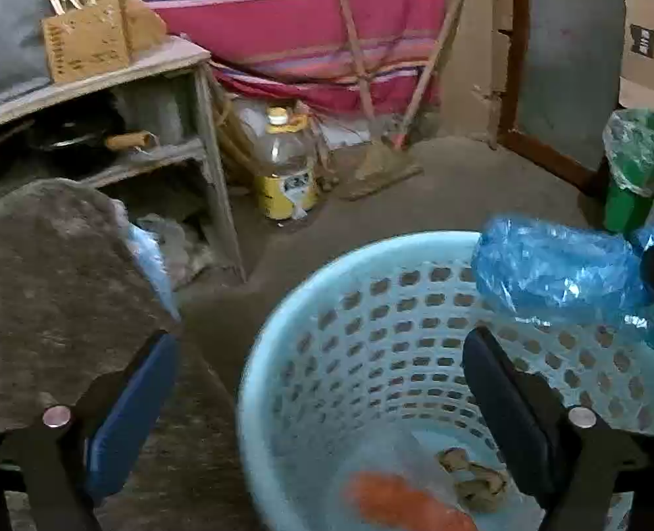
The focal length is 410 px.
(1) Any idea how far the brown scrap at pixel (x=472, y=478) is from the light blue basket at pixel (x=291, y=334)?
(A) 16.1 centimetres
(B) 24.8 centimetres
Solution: (B) 24.8 centimetres
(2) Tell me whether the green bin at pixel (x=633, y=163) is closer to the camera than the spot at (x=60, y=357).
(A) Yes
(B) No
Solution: (B) No
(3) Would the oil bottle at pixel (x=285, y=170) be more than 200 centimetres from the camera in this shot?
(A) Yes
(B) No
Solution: (B) No
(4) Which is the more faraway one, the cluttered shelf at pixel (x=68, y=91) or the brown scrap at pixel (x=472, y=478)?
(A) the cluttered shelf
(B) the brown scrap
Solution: (A) the cluttered shelf
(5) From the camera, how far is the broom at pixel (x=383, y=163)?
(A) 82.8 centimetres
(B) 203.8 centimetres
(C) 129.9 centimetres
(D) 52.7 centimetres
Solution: (C) 129.9 centimetres
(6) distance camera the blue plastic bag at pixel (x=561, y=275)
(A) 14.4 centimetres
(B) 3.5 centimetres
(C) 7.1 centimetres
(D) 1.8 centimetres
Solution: (A) 14.4 centimetres
